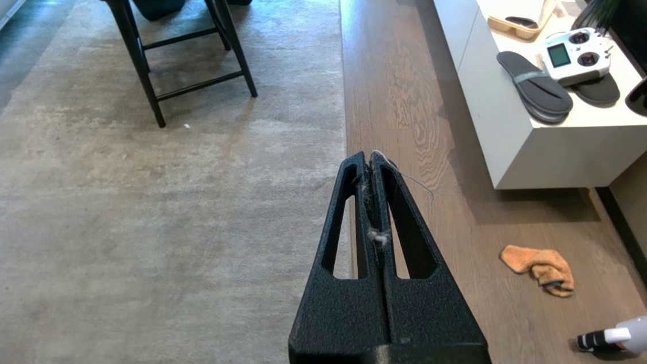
Distance of the surface at (492, 48) from the lens? Reply in plain English. -> It's about 1.17m away.
please estimate depth for the surface at (19, 334)
Reply in plain English. -> I'd say 1.08m.
Tell me which of the surface at (510, 315) and the surface at (73, 128) is more distant from the lens. Reply in plain English. -> My answer is the surface at (73, 128).
